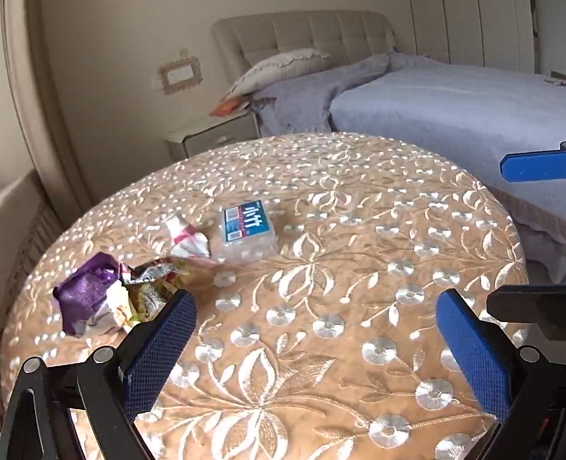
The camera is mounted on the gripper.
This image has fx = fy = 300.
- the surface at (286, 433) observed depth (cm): 16
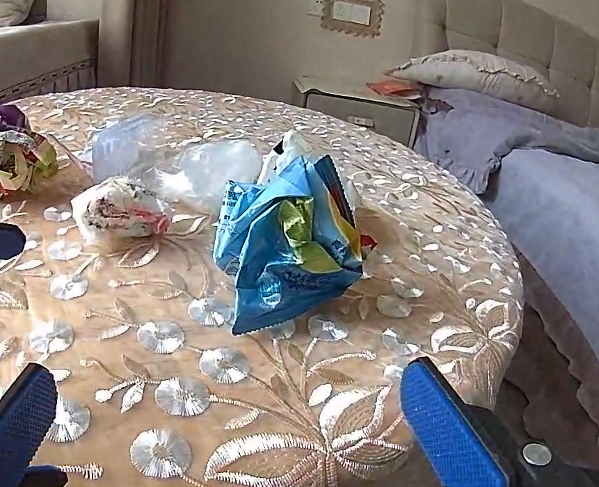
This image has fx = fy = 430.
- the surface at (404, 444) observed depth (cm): 18
